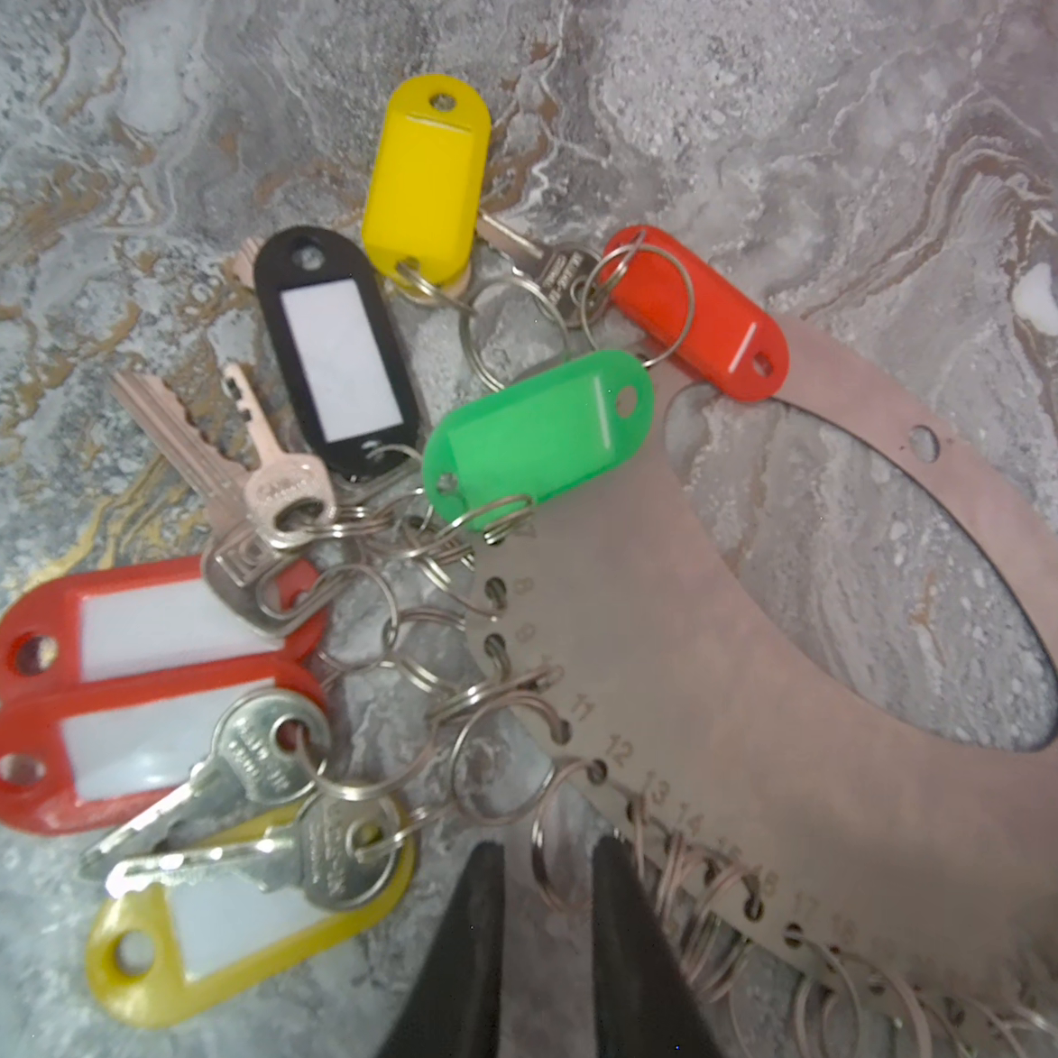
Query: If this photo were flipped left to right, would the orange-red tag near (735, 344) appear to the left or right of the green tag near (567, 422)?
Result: left
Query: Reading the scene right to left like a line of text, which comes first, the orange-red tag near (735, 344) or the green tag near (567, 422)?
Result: the orange-red tag
